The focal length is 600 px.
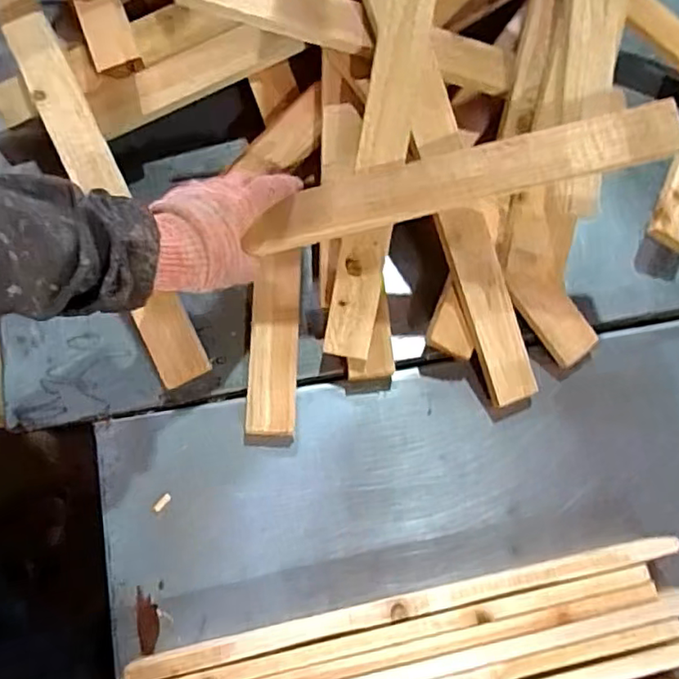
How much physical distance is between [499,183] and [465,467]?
0.27 m

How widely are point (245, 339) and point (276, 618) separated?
273 mm

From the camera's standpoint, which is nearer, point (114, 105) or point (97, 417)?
point (97, 417)

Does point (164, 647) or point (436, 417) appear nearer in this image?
point (164, 647)

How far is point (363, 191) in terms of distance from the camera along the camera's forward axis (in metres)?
0.56

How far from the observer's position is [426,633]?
51.1 centimetres

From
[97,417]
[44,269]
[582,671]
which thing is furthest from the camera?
[97,417]

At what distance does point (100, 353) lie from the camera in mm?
608

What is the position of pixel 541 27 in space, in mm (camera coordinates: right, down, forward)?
(200, -310, 617)

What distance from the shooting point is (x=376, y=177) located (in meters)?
0.56

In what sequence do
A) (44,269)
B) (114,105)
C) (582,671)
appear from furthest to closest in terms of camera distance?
(114,105), (582,671), (44,269)

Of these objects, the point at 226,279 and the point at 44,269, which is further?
the point at 226,279

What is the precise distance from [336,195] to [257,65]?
21.0 cm

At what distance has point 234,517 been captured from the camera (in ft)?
1.87

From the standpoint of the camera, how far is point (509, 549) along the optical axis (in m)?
0.58

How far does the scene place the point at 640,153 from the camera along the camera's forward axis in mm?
532

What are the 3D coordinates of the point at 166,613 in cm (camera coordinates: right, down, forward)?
(-16.0, 25.3, 54.1)

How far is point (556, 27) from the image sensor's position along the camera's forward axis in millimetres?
601

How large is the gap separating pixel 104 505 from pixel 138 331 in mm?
172

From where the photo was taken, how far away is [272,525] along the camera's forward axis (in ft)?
1.87

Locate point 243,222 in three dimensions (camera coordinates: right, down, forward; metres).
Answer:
(-0.086, -0.103, 0.535)

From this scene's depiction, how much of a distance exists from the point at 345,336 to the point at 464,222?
0.520 ft

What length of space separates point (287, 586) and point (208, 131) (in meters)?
0.50
